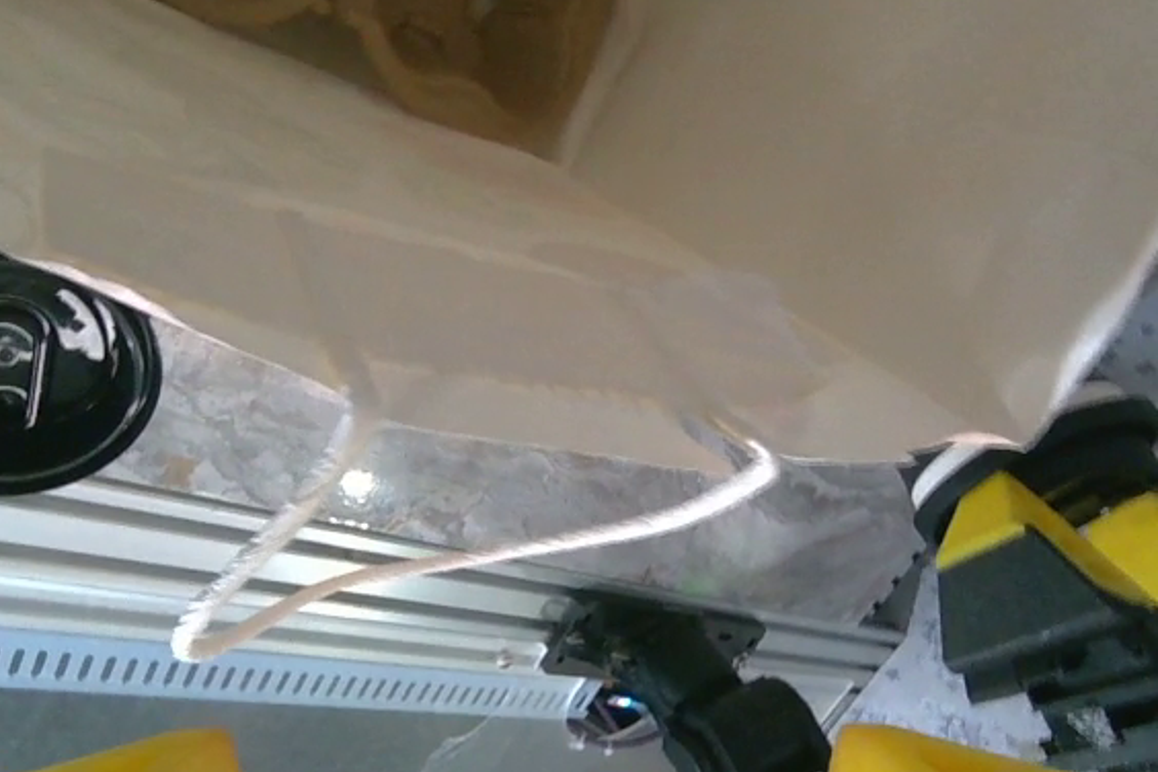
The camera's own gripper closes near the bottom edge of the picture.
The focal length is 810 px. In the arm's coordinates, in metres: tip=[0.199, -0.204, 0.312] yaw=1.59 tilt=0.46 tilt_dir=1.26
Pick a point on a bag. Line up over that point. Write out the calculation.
Bag: at (828, 212)
Going straight down, the gripper lands at: (200, 172)
Gap right in the picture ≈ 0.139 m
Gap up in the picture ≈ 0.016 m (measured parallel to the ground, though from here the point appears below the landing spot)
Picture right, in the arm's axes = (cos(yaw), sin(yaw)) = (cos(1.59), sin(1.59)) = (-0.019, 1.000)
Picture up, in the arm's axes = (-sin(yaw), cos(yaw)) = (-1.000, -0.019)
Move = gap right × picture right + gap up × picture up = 0.139 × (-0.019, 1.000) + 0.016 × (-1.000, -0.019) = (-0.019, 0.139) m
Goal = tip + move = (0.199, -0.204) + (-0.019, 0.139) = (0.180, -0.065) m
Distance to move = √((-0.019)² + 0.139²) = 0.140 m
Lined up to begin with (within 0.02 m)? 0.140 ≥ 0.02, so no
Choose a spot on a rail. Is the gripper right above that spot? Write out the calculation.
Rail: at (91, 561)
Going straight down, the gripper lands at: (200, 172)
Gap right in the picture ≈ -0.089 m
Gap up in the picture ≈ -0.176 m
Picture right, in the arm's axes = (cos(yaw), sin(yaw)) = (cos(1.59), sin(1.59)) = (-0.019, 1.000)
Picture up, in the arm's axes = (-sin(yaw), cos(yaw)) = (-1.000, -0.019)
Move = gap right × picture right + gap up × picture up = -0.089 × (-0.019, 1.000) + (-0.176) × (-1.000, -0.019) = (0.178, -0.086) m
Goal = tip + move = (0.199, -0.204) + (0.178, -0.086) = (0.377, -0.290) m
Distance to move = √(0.178² + (-0.086)²) = 0.198 m
Lined up (within 0.02 m)? 0.198 ≥ 0.02, so no
